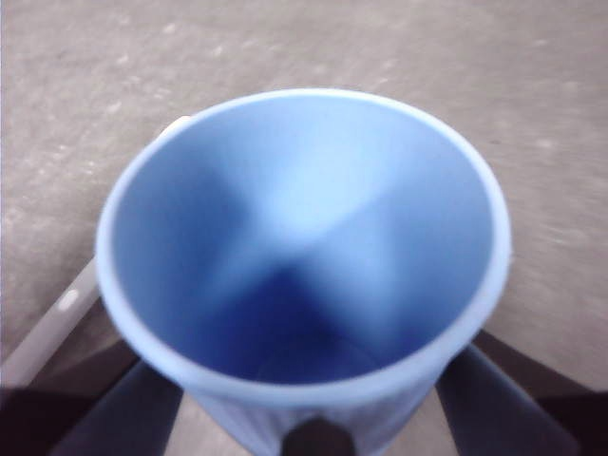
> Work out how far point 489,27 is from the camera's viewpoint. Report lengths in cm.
44.8 cm
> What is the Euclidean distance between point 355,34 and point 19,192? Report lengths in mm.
352 mm
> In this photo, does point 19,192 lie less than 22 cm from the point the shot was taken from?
no
